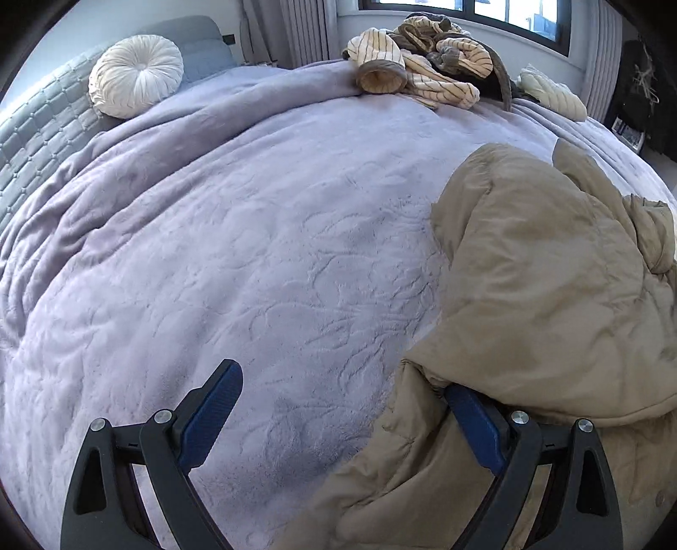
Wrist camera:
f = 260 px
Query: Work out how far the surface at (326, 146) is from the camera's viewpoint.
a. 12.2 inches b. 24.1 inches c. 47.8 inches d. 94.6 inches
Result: a. 12.2 inches
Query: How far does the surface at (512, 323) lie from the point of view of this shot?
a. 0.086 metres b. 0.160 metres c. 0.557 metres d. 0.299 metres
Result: a. 0.086 metres
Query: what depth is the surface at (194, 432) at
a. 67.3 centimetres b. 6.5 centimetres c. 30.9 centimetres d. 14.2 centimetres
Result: b. 6.5 centimetres
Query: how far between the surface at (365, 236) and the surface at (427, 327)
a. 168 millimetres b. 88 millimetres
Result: b. 88 millimetres
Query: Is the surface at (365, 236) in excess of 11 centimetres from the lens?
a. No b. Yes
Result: b. Yes
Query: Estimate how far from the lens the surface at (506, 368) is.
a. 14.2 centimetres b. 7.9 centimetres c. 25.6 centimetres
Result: b. 7.9 centimetres
